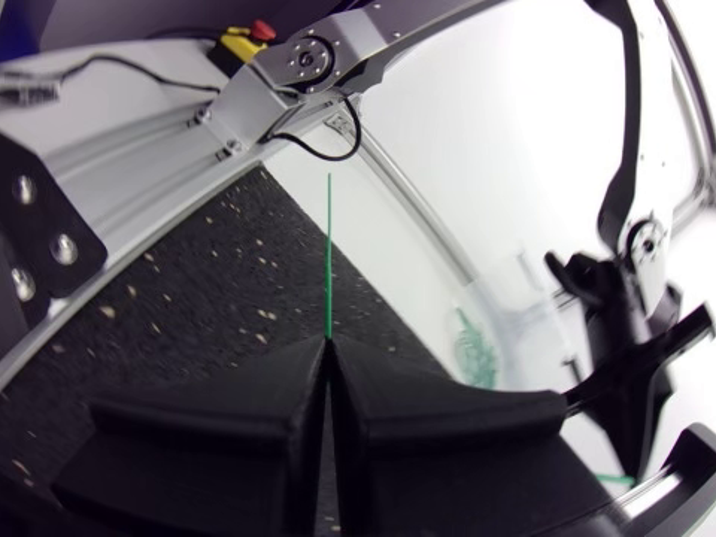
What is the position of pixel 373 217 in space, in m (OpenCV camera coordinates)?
(0.025, -0.082, 0.538)

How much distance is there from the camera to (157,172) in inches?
7.35

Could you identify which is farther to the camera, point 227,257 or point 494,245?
point 494,245

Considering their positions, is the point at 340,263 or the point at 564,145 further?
the point at 564,145

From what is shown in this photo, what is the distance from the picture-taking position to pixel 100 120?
0.647ft

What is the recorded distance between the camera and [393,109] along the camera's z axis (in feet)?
2.069

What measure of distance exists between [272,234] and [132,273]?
0.467ft

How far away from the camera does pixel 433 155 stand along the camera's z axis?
671 mm

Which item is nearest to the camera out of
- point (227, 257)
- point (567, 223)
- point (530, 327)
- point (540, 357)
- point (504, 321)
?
point (227, 257)

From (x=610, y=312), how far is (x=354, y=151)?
27.4cm

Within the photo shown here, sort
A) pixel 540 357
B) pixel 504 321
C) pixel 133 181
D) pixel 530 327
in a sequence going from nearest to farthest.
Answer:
pixel 133 181, pixel 540 357, pixel 530 327, pixel 504 321

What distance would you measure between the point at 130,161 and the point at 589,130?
0.799 metres

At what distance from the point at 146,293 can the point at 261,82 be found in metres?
0.189

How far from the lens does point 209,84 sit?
35.7 cm

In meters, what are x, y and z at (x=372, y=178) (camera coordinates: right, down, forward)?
(0.029, -0.174, 0.640)

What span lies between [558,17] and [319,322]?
0.724 m

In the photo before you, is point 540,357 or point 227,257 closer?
point 227,257

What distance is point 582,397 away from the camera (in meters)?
0.192

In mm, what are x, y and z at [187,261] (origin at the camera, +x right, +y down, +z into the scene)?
(-113, -4, 205)

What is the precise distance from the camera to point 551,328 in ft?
1.295

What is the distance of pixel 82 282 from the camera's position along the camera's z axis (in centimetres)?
11.4

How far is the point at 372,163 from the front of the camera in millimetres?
665

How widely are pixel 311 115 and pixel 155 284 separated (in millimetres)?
370
